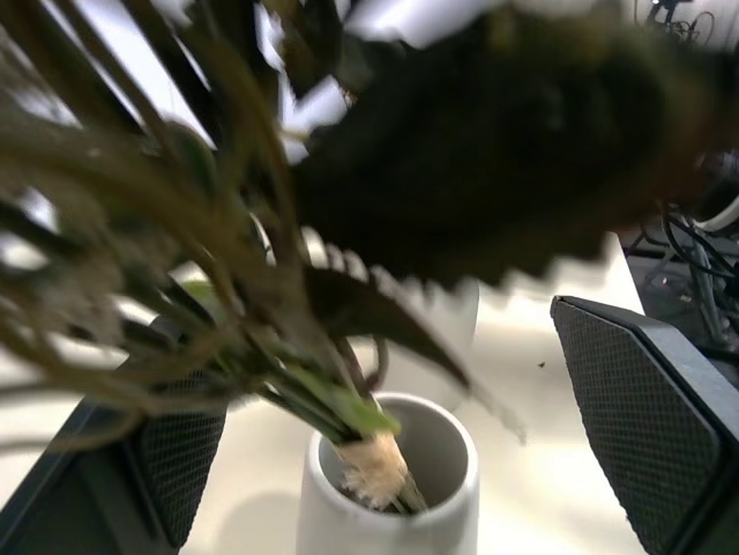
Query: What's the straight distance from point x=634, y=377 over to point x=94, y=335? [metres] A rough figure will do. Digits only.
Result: 0.08
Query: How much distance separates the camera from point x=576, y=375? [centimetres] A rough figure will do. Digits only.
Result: 9
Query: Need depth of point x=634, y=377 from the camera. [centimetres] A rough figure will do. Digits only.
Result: 7
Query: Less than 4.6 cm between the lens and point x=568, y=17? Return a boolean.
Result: False
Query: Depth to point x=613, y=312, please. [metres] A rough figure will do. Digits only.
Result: 0.08
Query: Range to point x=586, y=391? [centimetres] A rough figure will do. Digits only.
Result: 9
